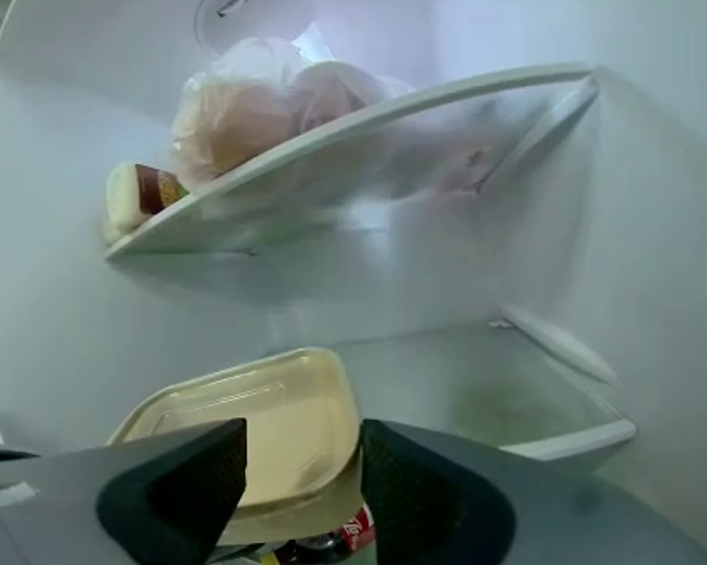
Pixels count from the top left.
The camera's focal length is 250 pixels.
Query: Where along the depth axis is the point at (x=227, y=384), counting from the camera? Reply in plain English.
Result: The distance between the lens and the point at (x=227, y=384) is 13.5cm.
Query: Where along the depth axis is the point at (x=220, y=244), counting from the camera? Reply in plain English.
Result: The distance between the lens and the point at (x=220, y=244) is 31.7cm.
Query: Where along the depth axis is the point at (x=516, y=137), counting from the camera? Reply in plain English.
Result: The distance between the lens and the point at (x=516, y=137) is 18.7cm.
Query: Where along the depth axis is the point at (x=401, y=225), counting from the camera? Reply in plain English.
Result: The distance between the lens and the point at (x=401, y=225) is 39.3cm.
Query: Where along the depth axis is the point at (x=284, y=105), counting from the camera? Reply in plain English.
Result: The distance between the lens and the point at (x=284, y=105) is 12.8cm.
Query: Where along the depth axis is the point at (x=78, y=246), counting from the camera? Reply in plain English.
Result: The distance between the lens and the point at (x=78, y=246) is 16.3cm.
